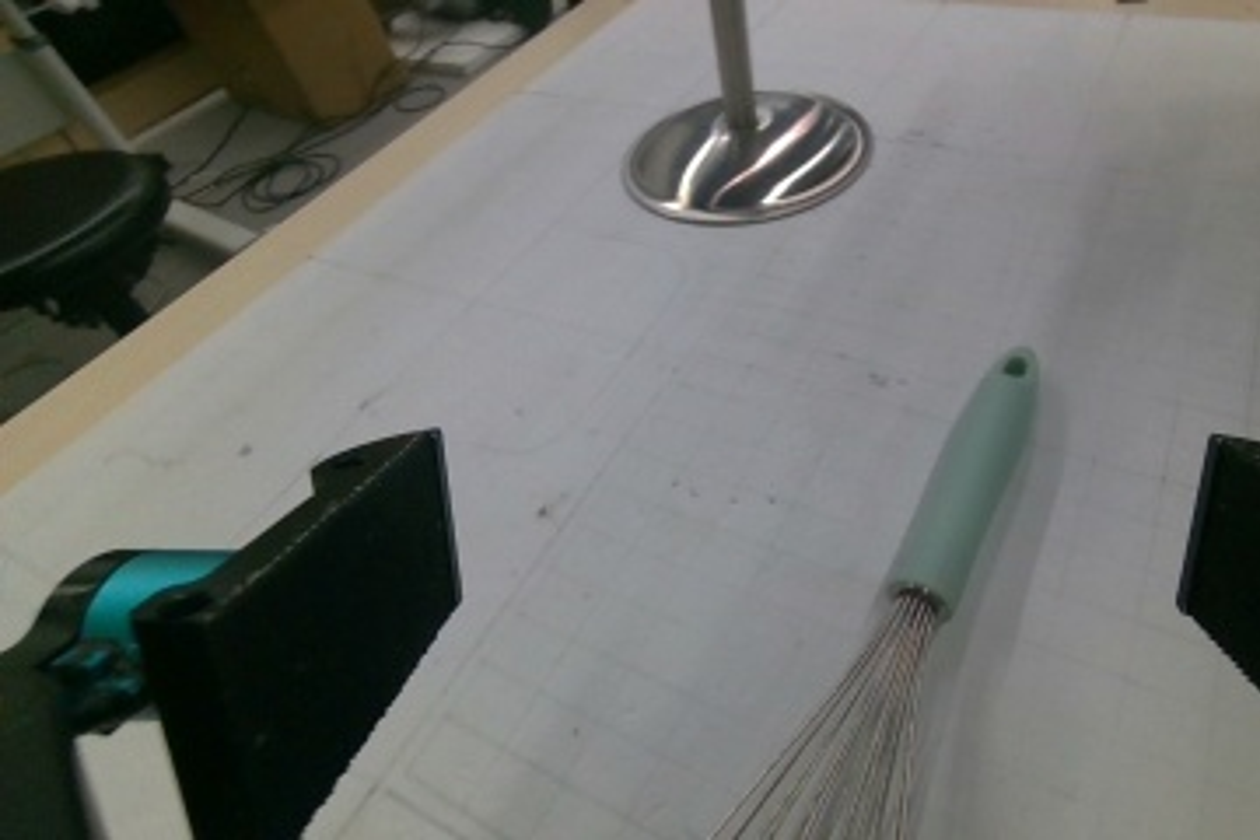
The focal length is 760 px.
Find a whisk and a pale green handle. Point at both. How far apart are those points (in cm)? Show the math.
Whisk: pixel (831, 792), depth ≈ 21.8 cm
Pale green handle: pixel (971, 477), depth ≈ 25.9 cm
Gap in the image plane ≈ 10.2 cm
Depth gap = 25.9 - 21.8 = 4.1 cm
Straight-line distance = √(gap in the image plane² + depth gap²) = √(10.2² + 4.1²) = 11.0 cm
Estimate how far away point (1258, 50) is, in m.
0.466
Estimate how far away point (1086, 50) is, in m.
0.489
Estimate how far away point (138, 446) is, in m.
0.352
